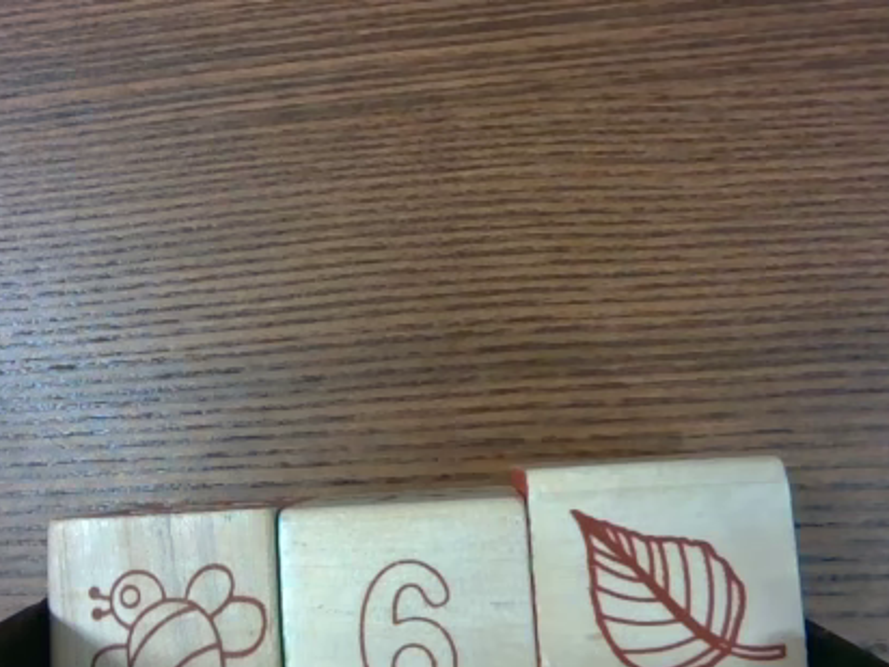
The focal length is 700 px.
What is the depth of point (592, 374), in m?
0.114
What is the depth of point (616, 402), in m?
0.114
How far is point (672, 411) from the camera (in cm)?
11.3
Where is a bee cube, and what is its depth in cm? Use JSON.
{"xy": [158, 579], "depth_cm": 8.3}
